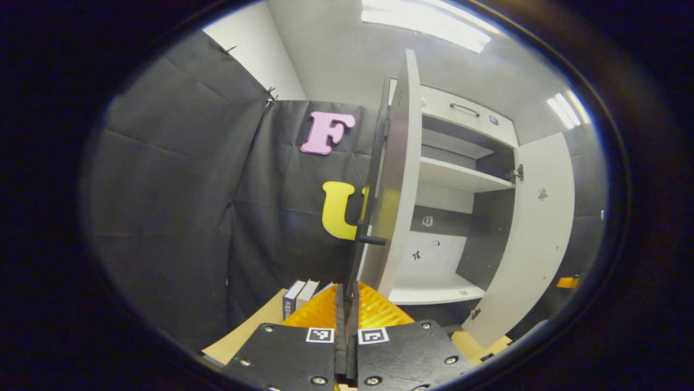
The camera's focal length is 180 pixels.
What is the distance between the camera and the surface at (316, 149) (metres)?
0.891
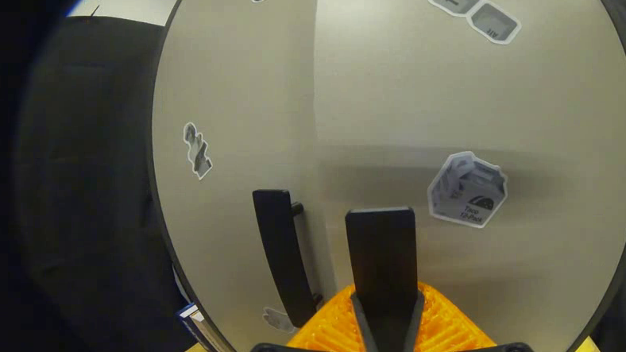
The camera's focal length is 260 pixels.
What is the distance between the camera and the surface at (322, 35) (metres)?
0.139
